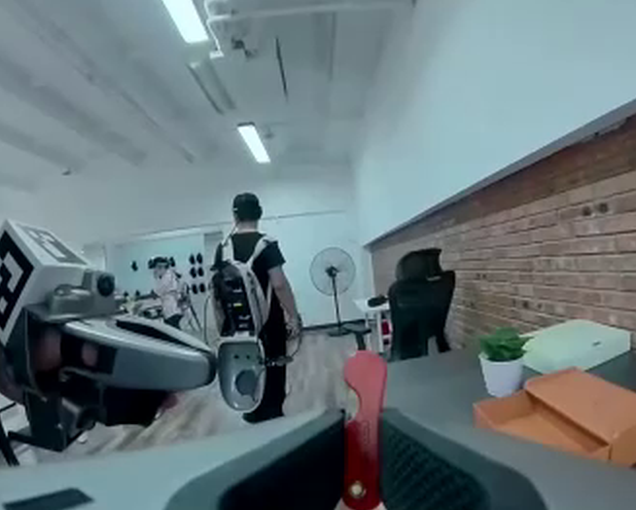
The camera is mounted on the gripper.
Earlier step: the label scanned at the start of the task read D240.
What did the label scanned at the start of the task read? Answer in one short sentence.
The label read D240.

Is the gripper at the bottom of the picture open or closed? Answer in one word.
Closed

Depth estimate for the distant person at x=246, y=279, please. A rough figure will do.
1.7 metres

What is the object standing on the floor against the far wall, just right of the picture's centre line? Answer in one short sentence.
It is a pedestal fan.

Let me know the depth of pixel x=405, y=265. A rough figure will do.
1.6 metres

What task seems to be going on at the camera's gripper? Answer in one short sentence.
The gripper is holding a red-handled object above the desk, perhaps to move or place it.

